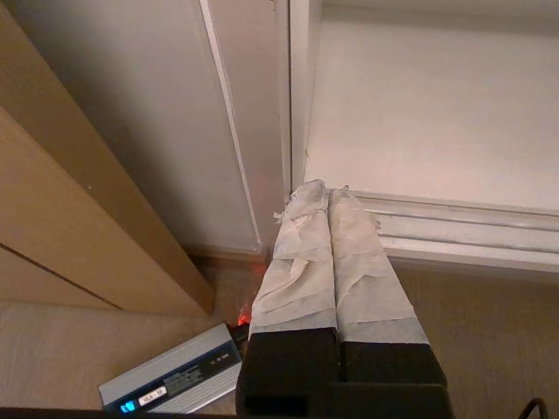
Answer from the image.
Input: In this picture, how far from the camera is the spot at pixel x=223, y=228? I need it in inches.
Output: Around 24.8 in.
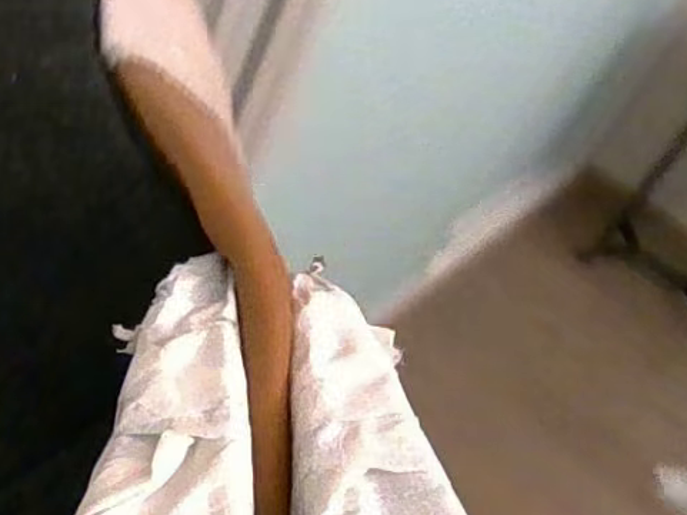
Input: In this picture, how far from the camera is the spot at pixel x=673, y=127? I need it in inches.
Output: Around 93.0 in.
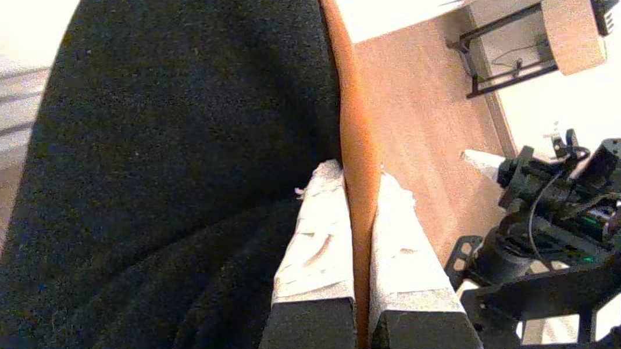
Input: In this picture, how far from the camera is the spot at pixel x=508, y=5? I need it in inches.
Output: Around 79.1 in.
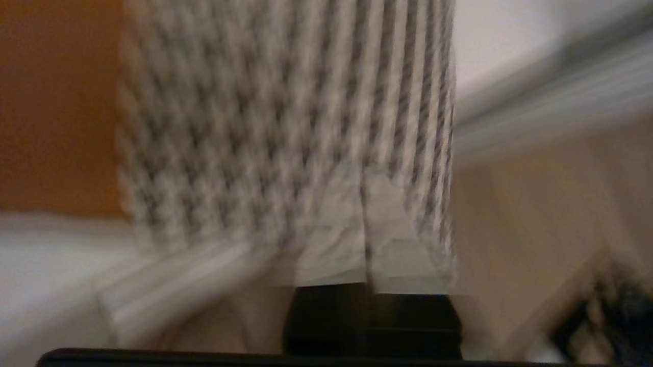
Input: In this picture, how far from the camera is the spot at pixel x=123, y=329? I need it in inches.
Output: Around 25.5 in.
